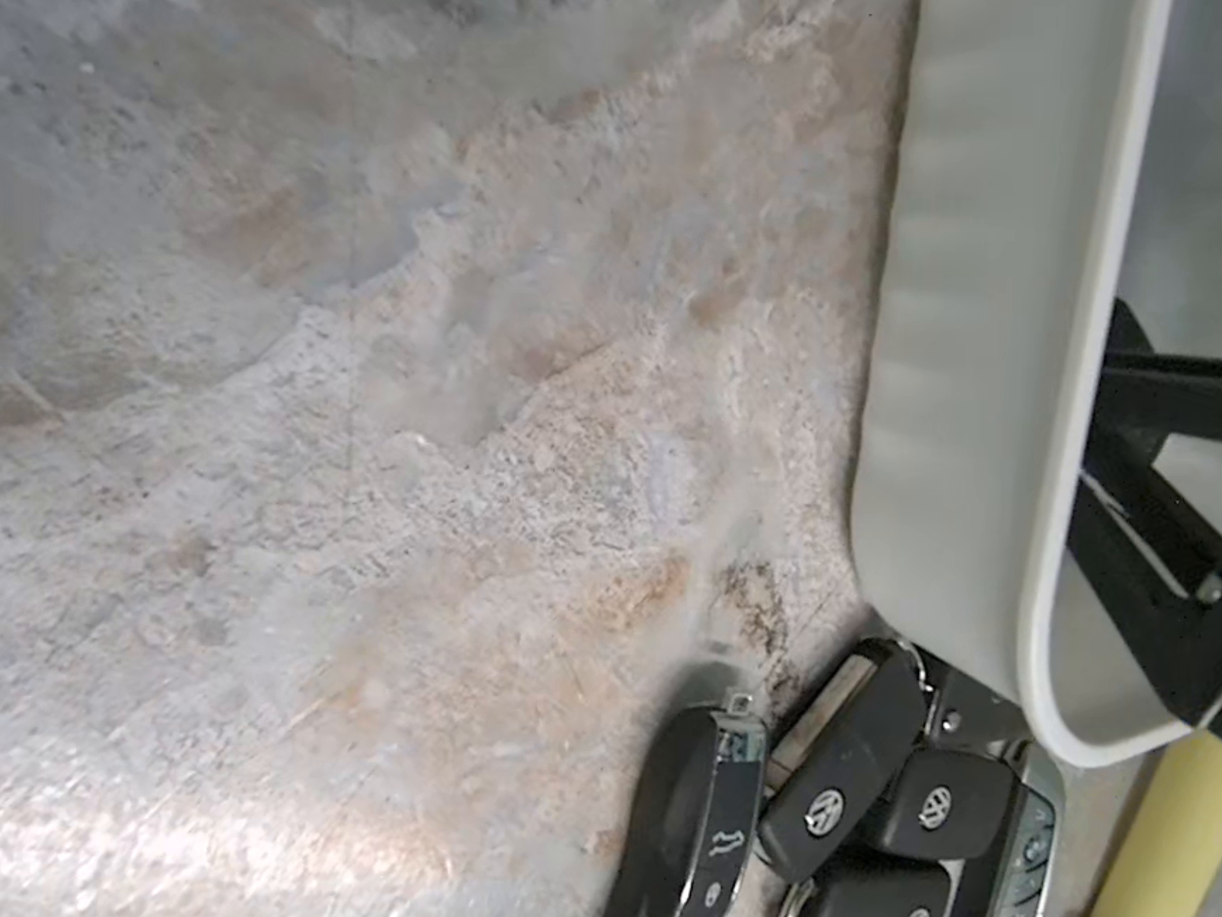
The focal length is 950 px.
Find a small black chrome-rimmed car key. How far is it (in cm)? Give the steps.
Pixel: (707, 758)
Edges: (625, 844), (741, 874)
Span in pixels = √((741 - 625)² + (874 - 844)²) = 120 px
Physical span ≈ 2.9 cm
Depth = focal length × physical span / span in pixels = 950 × 2.9 / 120 = 23.0 cm
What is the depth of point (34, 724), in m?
0.151
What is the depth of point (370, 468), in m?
0.172
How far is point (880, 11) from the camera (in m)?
0.212
